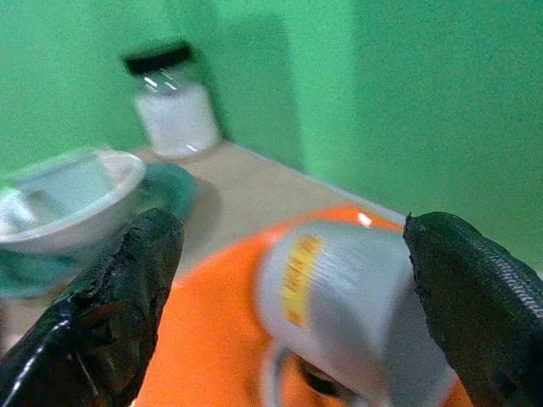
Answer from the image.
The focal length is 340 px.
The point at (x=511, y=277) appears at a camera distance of 63 mm.
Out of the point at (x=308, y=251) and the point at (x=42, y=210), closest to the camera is the point at (x=308, y=251).
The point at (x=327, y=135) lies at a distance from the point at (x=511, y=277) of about 284 mm.
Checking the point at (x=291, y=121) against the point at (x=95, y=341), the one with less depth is the point at (x=95, y=341).
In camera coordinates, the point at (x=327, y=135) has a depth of 336 mm.
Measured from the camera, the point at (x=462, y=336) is 75 mm away.
